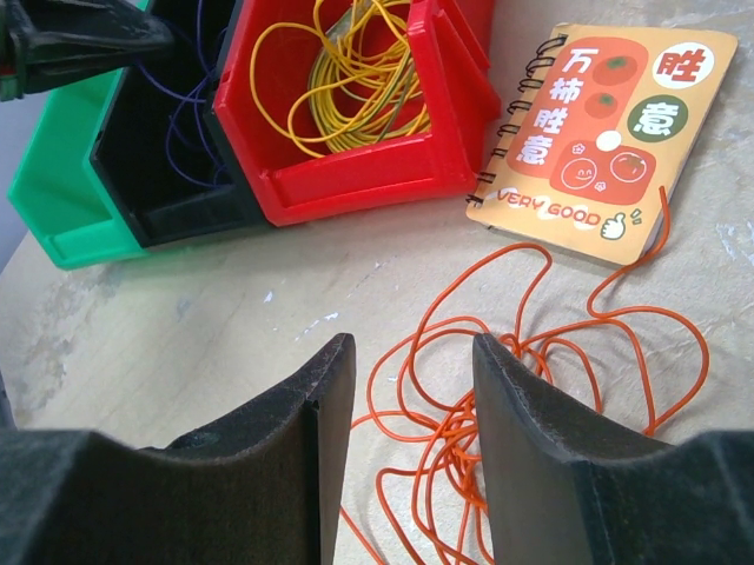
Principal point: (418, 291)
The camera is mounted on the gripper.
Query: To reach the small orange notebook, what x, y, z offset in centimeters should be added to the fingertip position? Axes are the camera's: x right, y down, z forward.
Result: [8.8, -10.3, 6.5]
